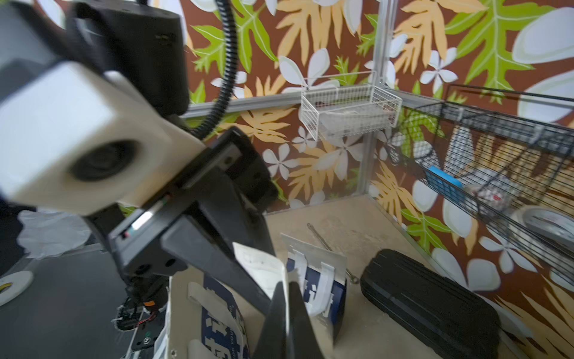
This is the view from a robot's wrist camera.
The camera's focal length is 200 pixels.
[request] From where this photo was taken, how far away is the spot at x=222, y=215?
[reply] 113 millimetres
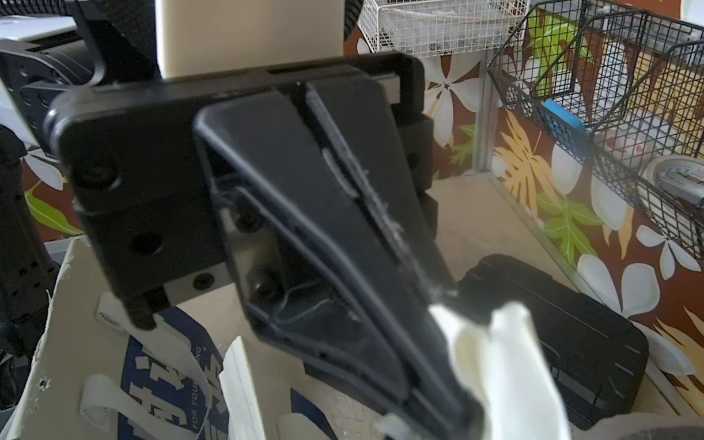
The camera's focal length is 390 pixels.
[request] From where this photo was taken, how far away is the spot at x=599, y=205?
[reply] 562 millimetres
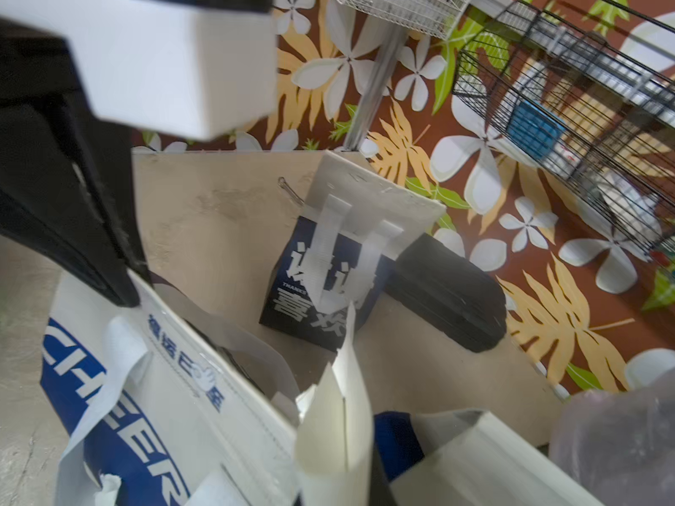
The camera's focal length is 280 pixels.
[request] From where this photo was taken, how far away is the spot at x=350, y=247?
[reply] 315 millimetres
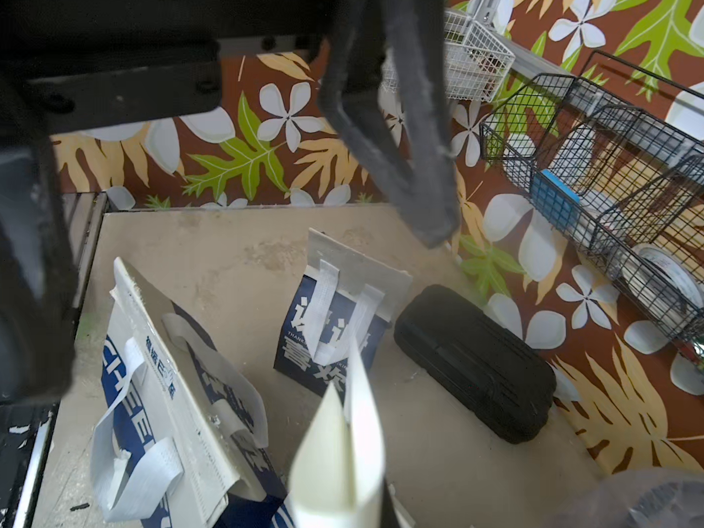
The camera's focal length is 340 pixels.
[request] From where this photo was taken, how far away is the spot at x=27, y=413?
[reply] 403 millimetres
